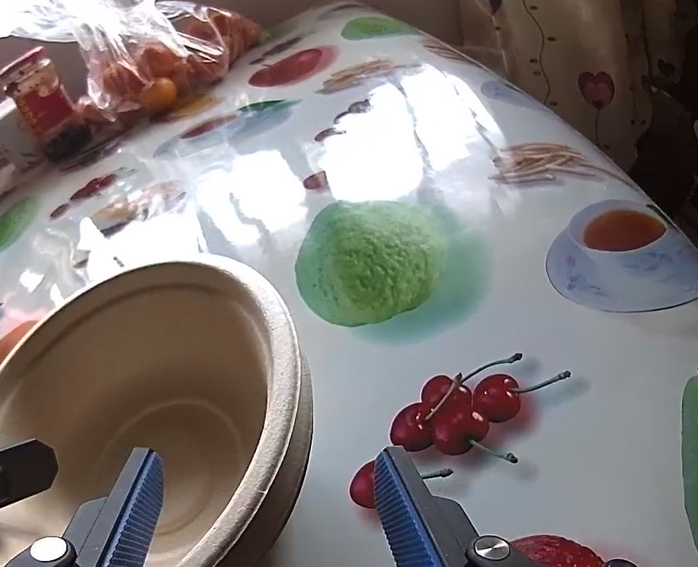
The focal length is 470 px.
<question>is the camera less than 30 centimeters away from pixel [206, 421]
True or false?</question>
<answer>True</answer>
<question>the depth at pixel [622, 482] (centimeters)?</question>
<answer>12.4 centimeters</answer>
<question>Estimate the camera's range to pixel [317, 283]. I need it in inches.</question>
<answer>8.7 inches</answer>
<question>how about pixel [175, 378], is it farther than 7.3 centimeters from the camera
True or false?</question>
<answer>True</answer>
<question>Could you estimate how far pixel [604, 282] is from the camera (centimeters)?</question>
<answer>17.7 centimeters</answer>
